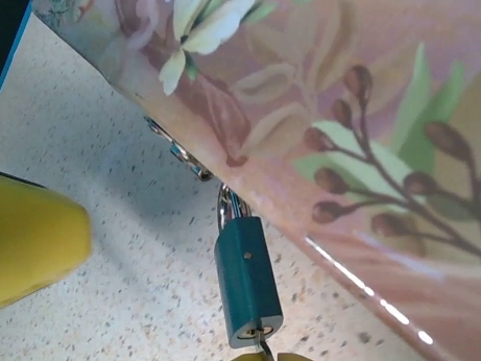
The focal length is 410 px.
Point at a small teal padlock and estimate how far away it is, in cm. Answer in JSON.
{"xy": [248, 284], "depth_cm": 8.6}
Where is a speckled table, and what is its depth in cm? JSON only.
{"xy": [118, 326], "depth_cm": 22.1}
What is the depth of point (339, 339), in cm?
13.6
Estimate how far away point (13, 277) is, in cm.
12.2
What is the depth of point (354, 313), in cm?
13.5
